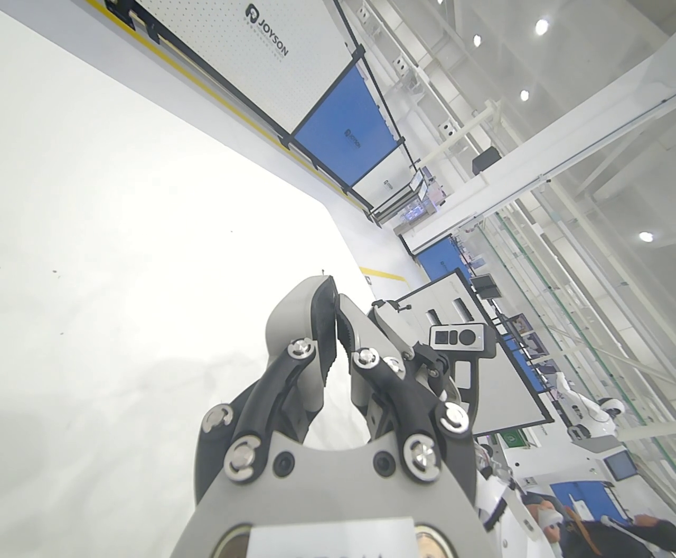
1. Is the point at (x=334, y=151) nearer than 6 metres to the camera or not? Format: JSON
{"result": true}
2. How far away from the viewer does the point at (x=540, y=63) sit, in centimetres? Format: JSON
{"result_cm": 275.7}
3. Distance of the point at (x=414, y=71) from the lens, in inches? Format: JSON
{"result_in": 150.4}
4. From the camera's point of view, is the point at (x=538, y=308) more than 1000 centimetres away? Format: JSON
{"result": false}
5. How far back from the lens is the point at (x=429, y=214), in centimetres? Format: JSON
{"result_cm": 375.6}
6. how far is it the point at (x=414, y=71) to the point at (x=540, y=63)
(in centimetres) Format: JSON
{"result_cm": 179.3}
